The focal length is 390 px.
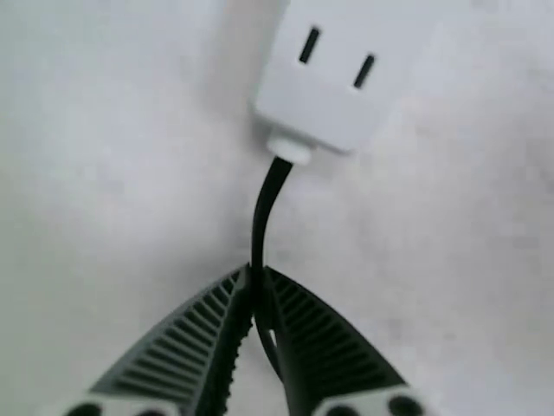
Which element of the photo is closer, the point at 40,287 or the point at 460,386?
the point at 40,287

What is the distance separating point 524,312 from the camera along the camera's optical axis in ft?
0.50

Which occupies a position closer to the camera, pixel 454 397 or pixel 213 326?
pixel 213 326

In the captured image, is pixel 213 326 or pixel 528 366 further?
pixel 528 366

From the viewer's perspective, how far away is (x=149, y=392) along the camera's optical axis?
0.262 feet

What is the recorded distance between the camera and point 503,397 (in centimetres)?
17.8

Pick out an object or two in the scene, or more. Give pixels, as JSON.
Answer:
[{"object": "table", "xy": [104, 130]}]

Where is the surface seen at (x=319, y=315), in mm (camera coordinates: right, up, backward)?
(13, -27, -96)

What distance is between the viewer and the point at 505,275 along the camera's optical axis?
0.14 m

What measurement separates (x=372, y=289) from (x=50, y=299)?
119 millimetres

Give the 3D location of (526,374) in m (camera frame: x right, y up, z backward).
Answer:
(0.112, -0.074, -0.171)

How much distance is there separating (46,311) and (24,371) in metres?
0.04

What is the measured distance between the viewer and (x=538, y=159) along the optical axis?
120mm

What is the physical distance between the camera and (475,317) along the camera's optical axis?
5.95 inches

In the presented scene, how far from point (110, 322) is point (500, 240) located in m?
0.15

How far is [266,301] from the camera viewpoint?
0.368ft

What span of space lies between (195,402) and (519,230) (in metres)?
0.12

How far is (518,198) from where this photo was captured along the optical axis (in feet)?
0.41
